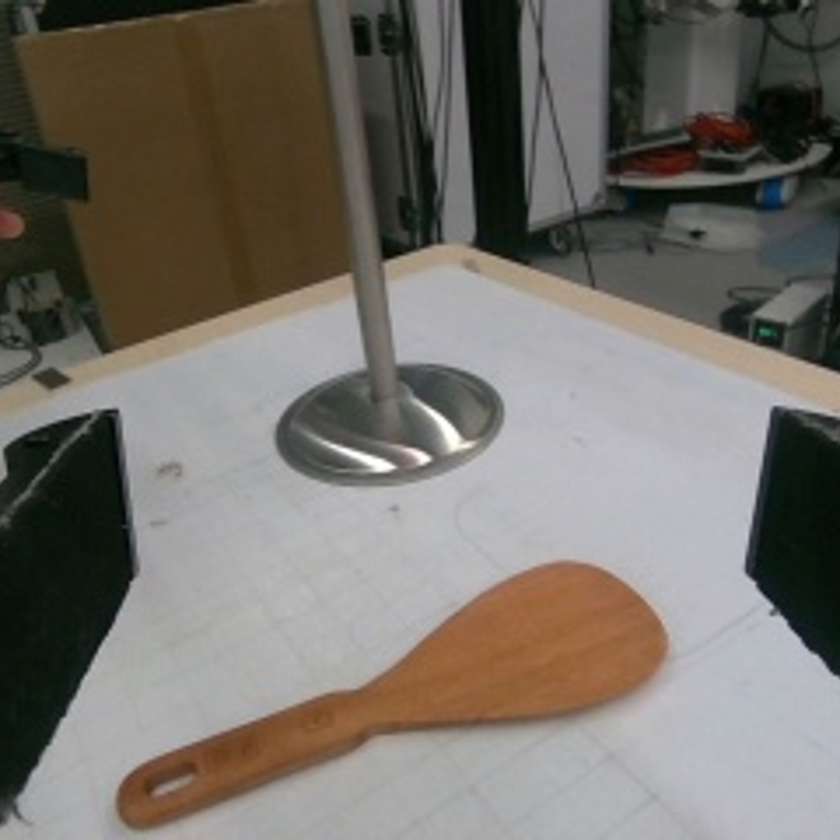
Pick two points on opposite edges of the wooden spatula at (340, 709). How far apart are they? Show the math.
Real size ≈ 21.4 cm
Opposite edges: (125, 782), (649, 607)
Size in the image = √((649 − 125)² + (782 − 607)²) = 552 px
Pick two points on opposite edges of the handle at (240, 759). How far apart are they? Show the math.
Real size ≈ 2.2 cm
Opposite edges: (230, 733), (251, 789)
Size in the image = √((251 − 230)² + (789 − 733)²) = 60 px
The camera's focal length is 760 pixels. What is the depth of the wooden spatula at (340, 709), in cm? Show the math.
Distance from the camera = focal length × real size ÷ size in the image = 760 × 21.4 ÷ 552 = 29.5 cm
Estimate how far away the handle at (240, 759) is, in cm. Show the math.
Distance from the camera = focal length × real size ÷ size in the image = 760 × 2.2 ÷ 60 = 27.9 cm
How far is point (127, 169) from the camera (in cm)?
179.0
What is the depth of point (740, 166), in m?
2.60
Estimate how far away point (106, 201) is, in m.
1.80
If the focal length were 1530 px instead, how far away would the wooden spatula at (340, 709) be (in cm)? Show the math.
Distance from the camera = focal length × real size ÷ size in the image = 1530 × 21.4 ÷ 552 = 59.3 cm
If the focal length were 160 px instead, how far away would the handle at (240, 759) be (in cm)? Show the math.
Distance from the camera = focal length × real size ÷ size in the image = 160 × 2.2 ÷ 60 = 5.9 cm
